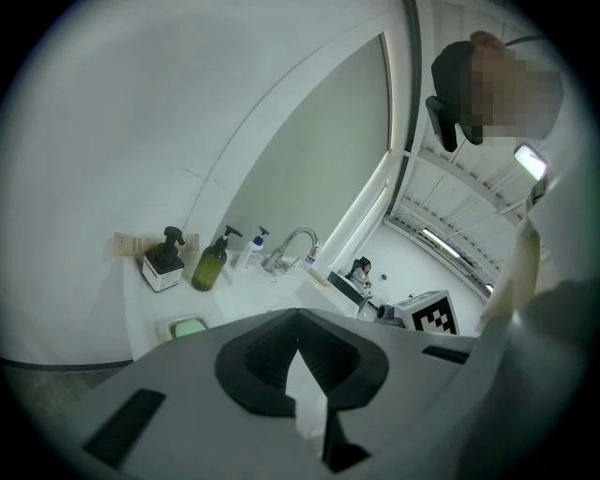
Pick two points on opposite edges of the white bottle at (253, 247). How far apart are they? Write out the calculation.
Real span ≈ 15.5 cm
Edges: (241, 269), (265, 229)
Span in pixels = sqrt((265 - 241)^2 + (269 - 229)^2) = 47 px
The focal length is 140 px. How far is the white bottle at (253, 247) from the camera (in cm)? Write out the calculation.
Depth = focal length * real span / span in pixels = 140 * 15.5 / 47 = 46.2 cm
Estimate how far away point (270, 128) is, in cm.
32.4
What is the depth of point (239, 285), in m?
0.417
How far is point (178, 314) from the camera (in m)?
0.217
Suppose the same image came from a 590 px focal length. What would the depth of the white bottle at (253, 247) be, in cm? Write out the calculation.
Depth = focal length * real span / span in pixels = 590 * 15.5 / 47 = 194.6 cm
